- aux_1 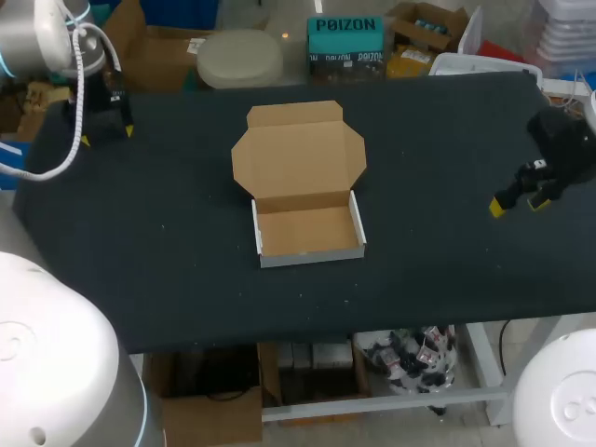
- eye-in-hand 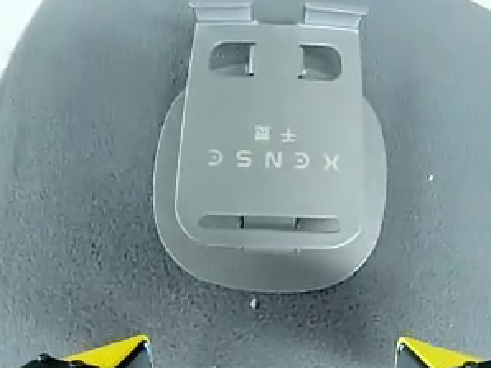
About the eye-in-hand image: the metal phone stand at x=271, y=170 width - 0.08 m
